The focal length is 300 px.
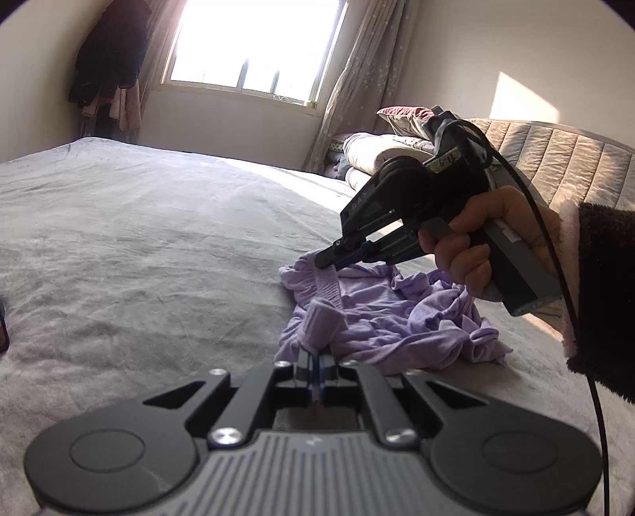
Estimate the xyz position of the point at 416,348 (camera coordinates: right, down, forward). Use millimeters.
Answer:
(95, 63, 256)

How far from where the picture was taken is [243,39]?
75.02 inches

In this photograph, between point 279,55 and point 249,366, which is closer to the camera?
point 249,366

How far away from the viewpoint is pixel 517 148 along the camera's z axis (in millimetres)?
1035

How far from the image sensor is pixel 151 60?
165.3 cm

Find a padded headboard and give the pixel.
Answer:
(556, 158)

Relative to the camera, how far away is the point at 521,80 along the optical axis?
39.93 inches

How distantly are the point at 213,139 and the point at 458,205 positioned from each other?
2.45 m

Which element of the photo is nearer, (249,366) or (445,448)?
(445,448)

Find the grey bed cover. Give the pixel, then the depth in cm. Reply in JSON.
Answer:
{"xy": [139, 237], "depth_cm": 34.9}

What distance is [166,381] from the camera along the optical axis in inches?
6.84

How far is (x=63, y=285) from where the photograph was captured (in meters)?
0.21

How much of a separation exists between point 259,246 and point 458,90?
1937 mm

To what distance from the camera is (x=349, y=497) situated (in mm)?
43

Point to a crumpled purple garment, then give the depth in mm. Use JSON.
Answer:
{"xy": [397, 317], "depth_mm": 324}

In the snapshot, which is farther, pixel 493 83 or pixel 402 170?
pixel 493 83

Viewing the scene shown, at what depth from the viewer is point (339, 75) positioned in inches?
83.25

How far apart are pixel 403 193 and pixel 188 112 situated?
2.49 m

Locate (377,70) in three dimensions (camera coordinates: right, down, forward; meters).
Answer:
(0.564, -1.821, 2.077)

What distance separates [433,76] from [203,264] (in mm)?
2360
